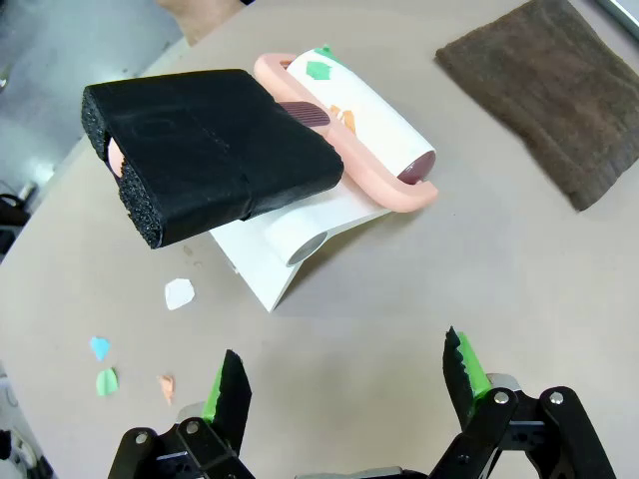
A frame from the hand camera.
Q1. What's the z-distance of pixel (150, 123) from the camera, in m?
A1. Approximately 0.111 metres.

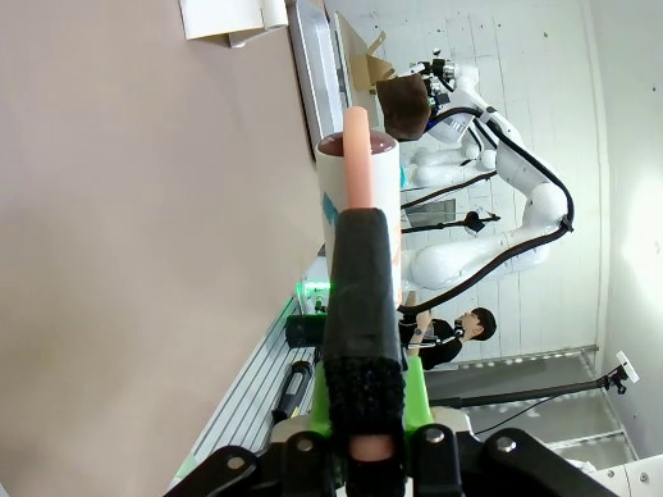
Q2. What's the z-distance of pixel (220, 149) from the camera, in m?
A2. Approximately 0.496 metres.

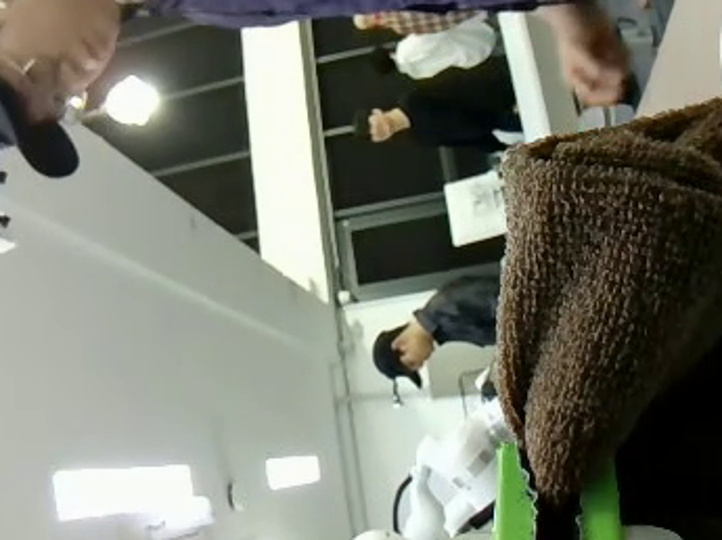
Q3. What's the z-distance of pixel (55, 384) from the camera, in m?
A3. Approximately 2.581 metres.

